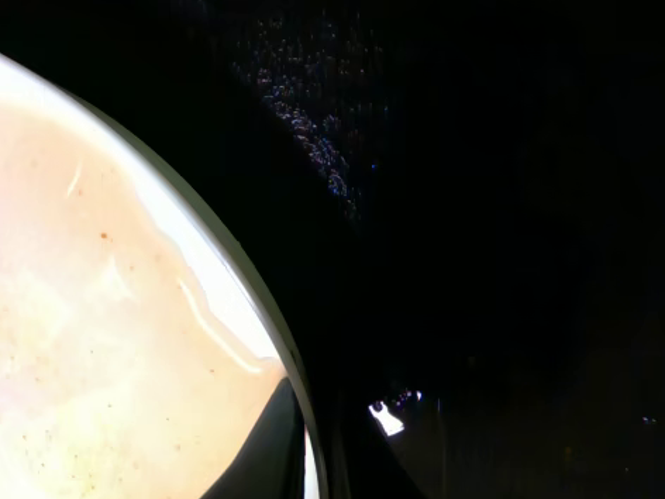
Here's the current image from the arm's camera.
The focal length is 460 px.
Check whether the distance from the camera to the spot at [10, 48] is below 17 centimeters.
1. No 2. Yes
2
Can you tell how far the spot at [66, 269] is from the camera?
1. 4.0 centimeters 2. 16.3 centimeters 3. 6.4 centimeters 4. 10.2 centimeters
4
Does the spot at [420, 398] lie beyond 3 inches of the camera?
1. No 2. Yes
2
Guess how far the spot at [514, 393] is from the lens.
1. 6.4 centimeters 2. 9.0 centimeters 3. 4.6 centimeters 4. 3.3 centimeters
2
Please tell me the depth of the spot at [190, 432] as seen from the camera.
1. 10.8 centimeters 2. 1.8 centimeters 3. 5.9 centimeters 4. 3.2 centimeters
1
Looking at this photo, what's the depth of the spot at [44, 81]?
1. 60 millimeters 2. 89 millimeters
2
